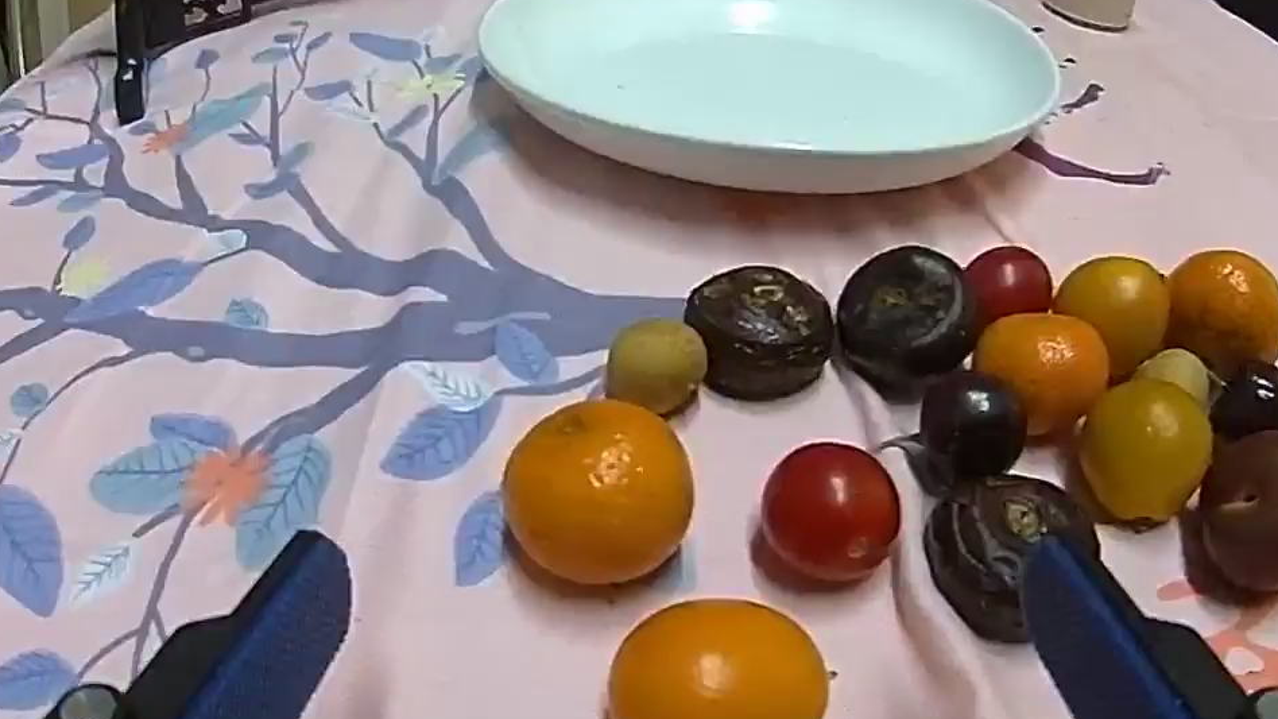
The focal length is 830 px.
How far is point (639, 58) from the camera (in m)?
0.380
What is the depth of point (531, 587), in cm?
17.4
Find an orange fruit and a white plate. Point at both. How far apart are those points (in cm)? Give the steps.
Orange fruit: at (596, 487), depth ≈ 16.2 cm
White plate: at (723, 66), depth ≈ 37.9 cm
Gap across the image ≈ 15.1 cm
Depth gap = 37.9 - 16.2 = 21.7 cm
Distance = √(gap across the image² + depth gap²) = √(15.1² + 21.7²) = 26.4 cm
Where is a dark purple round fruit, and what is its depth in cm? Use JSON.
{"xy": [1255, 401], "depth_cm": 19.2}
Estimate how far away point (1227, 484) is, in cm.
16.9
